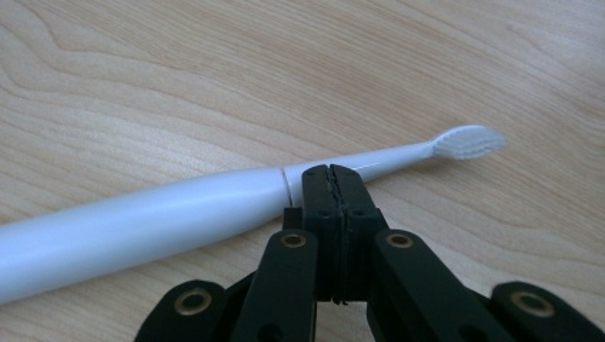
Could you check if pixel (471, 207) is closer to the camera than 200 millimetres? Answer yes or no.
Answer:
yes
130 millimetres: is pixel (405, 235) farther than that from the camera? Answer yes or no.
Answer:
no
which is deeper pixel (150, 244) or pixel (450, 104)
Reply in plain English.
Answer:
Measured from the camera, the farther of pixel (150, 244) and pixel (450, 104) is pixel (450, 104).
